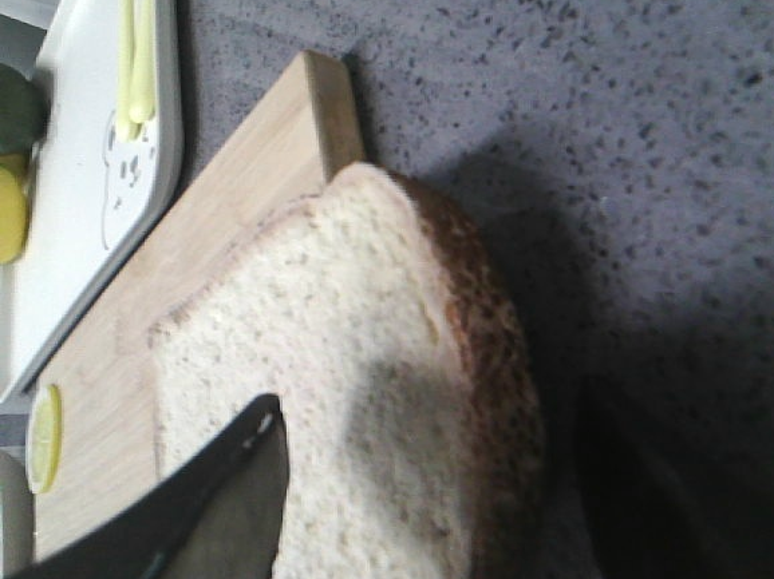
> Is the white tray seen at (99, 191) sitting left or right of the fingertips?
I'd say left.
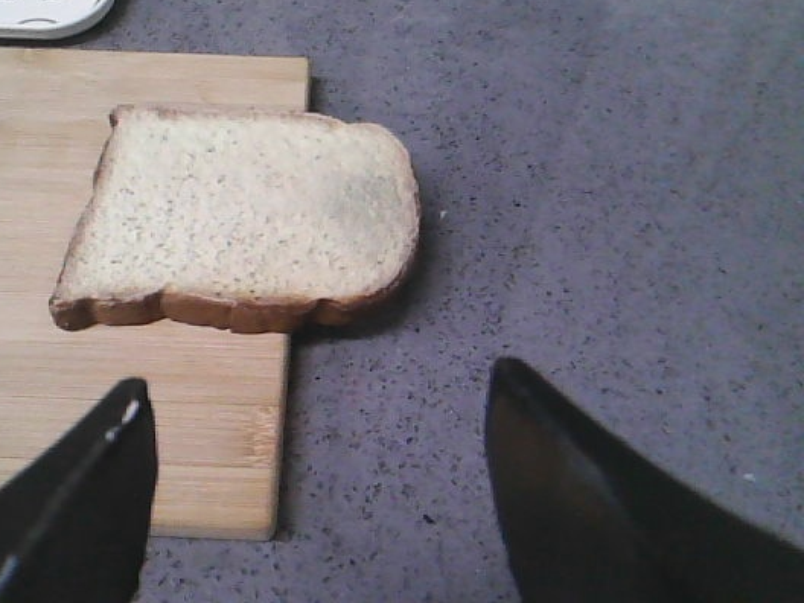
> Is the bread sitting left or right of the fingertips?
I'd say left.
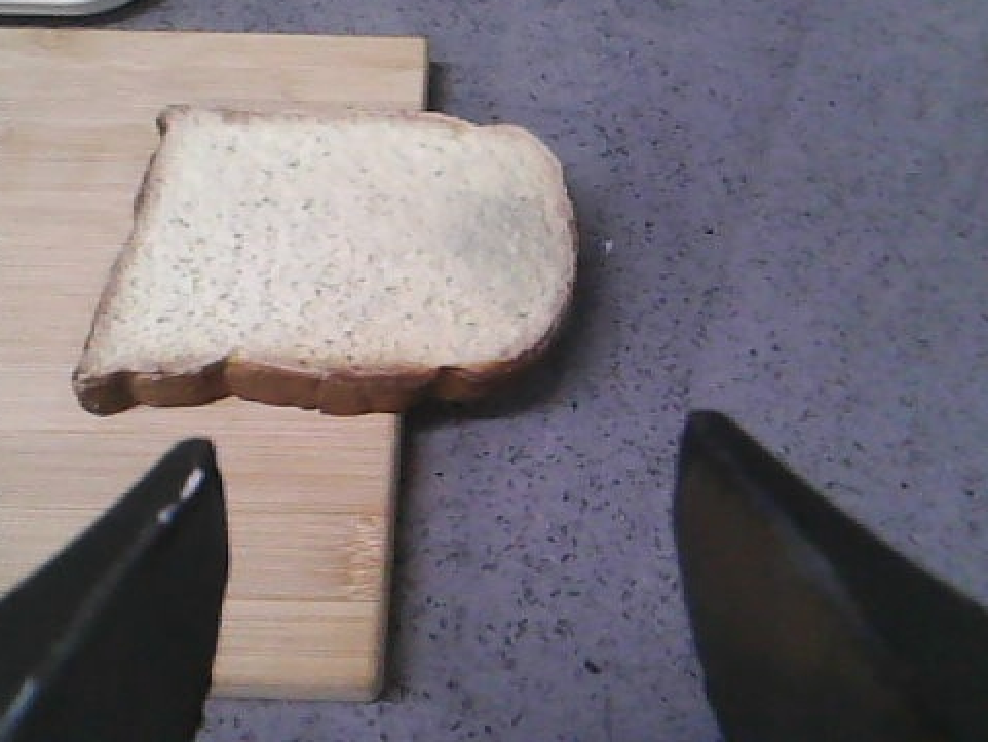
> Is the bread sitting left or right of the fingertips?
I'd say left.
